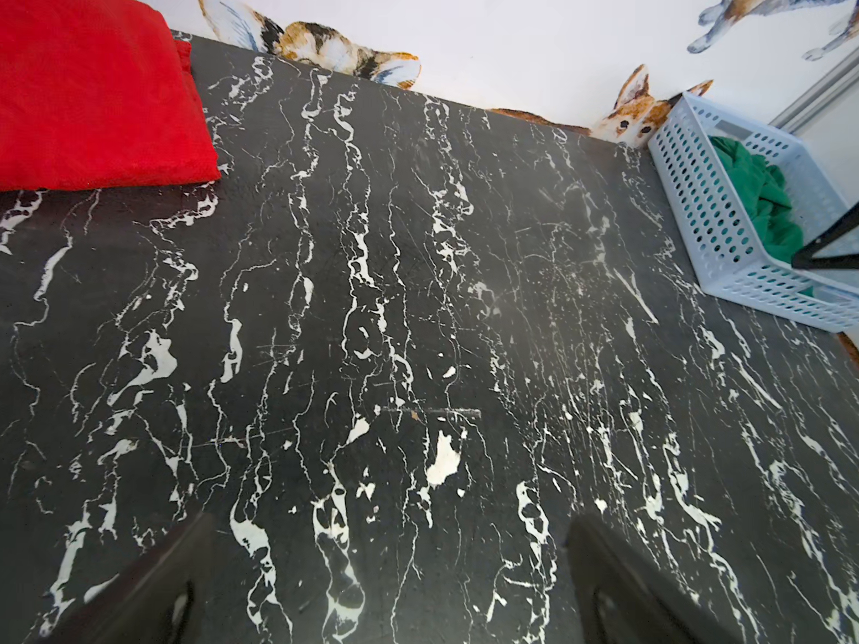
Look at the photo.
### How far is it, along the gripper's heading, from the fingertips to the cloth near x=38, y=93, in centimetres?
28.1cm.

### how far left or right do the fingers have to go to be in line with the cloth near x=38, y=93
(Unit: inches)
Left by 11.2in.

